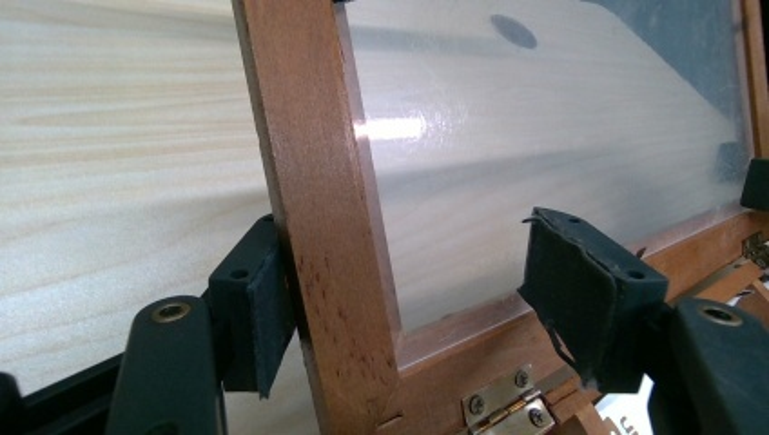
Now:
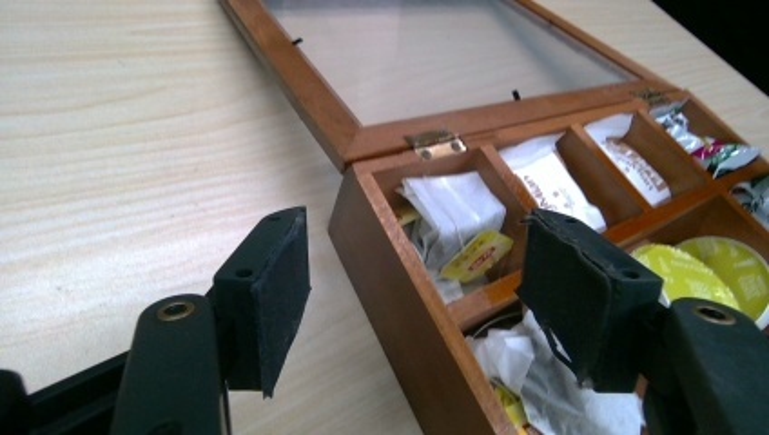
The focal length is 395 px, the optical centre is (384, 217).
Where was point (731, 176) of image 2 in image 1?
out of view
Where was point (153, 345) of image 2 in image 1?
on the gripper
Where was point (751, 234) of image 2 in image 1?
out of view
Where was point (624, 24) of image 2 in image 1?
[663, 107]
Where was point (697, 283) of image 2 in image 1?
out of view
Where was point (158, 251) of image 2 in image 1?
out of view
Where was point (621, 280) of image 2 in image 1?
on the gripper
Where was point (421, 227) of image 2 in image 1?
out of view
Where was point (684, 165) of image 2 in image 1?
out of view
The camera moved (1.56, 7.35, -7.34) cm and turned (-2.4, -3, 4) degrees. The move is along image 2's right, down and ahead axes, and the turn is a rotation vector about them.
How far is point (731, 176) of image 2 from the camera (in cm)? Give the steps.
Same point in image 1: out of view, so can't triangulate
Depth: about 21.8 cm
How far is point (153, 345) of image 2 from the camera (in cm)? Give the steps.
Same point in image 1: it moves with the camera, so can't triangulate
Depth: about 5.9 cm
